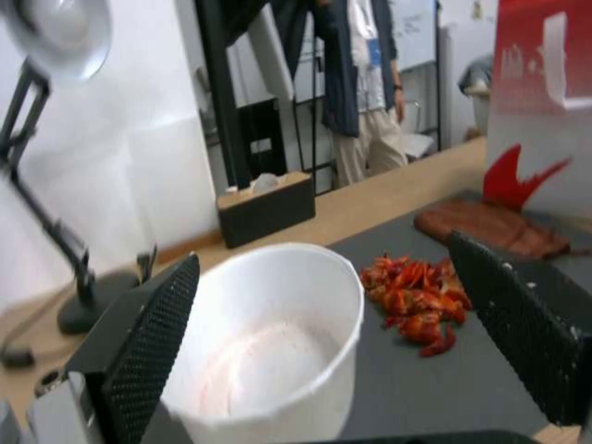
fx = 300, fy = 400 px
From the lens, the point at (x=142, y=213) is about 70.7cm away.
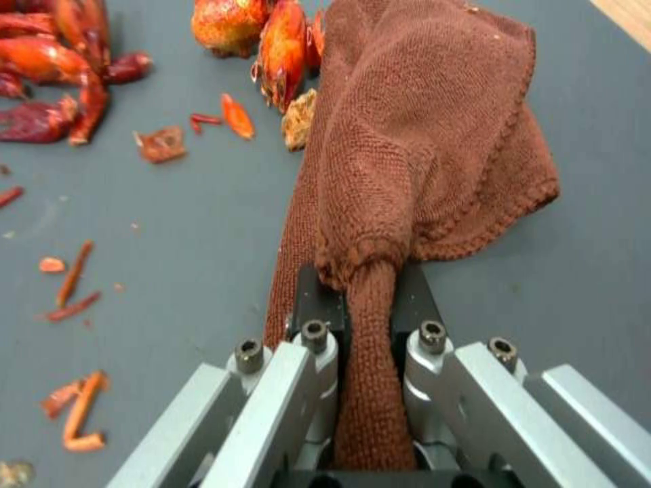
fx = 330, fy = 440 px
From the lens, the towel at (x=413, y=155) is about 13.2cm away.
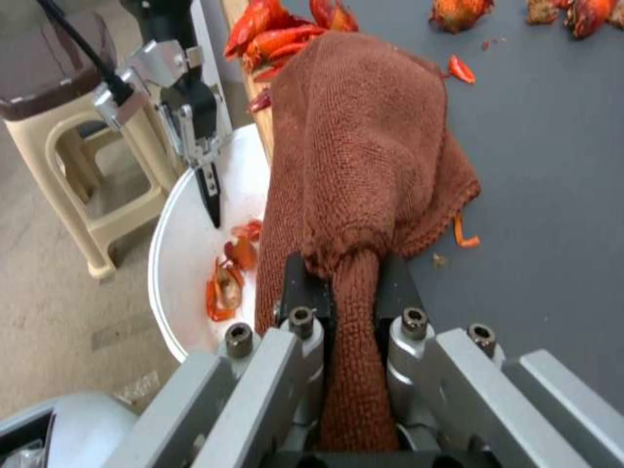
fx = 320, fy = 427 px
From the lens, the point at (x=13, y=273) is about 107.3cm away.
